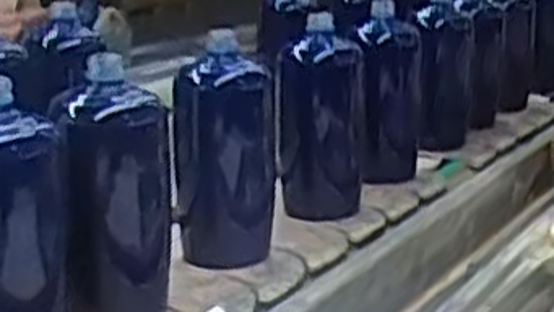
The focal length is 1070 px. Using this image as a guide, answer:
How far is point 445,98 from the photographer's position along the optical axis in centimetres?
131.2

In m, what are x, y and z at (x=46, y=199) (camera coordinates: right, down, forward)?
(-0.154, 0.029, 0.735)

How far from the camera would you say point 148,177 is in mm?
792

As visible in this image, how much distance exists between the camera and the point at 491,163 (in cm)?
126.0

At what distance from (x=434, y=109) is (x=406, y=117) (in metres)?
0.07

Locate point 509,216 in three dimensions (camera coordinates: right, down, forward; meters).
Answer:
(0.252, 0.066, 1.146)

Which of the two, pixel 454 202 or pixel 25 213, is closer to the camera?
pixel 25 213

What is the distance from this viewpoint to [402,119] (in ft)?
4.03

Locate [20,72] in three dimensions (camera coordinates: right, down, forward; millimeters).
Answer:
(-241, -79, 1034)

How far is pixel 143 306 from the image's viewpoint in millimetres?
801

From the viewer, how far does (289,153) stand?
102.4 centimetres

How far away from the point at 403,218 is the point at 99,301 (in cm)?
32.6

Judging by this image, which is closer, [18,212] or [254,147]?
[18,212]

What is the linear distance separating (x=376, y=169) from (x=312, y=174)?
0.14 metres

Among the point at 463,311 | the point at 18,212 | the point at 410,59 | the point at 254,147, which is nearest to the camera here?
the point at 18,212

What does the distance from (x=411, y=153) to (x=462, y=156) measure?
9.2 centimetres

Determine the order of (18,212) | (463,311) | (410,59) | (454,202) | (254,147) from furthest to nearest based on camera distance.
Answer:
(410,59) → (454,202) → (254,147) → (463,311) → (18,212)

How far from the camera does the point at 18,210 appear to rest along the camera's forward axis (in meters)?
0.72

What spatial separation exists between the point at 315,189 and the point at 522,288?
8.81 inches

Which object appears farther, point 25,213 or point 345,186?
point 345,186

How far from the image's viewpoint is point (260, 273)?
88.2 centimetres

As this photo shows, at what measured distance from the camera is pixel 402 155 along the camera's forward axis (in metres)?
1.22

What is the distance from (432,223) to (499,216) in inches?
7.02
